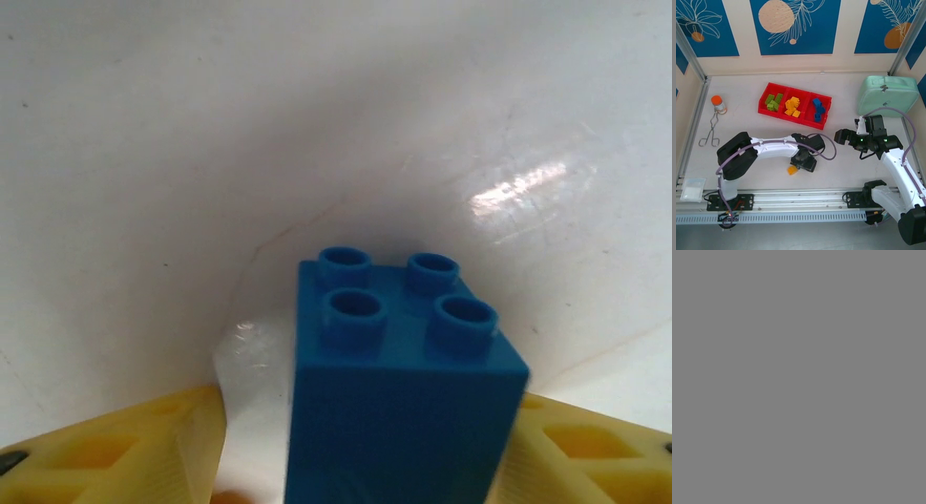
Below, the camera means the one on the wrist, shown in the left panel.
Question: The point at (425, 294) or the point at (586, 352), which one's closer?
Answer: the point at (425, 294)

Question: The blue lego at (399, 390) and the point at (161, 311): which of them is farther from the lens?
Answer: the point at (161, 311)

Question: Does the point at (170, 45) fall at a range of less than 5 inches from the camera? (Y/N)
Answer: Y

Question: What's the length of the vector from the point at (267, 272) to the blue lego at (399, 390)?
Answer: 1.4 inches

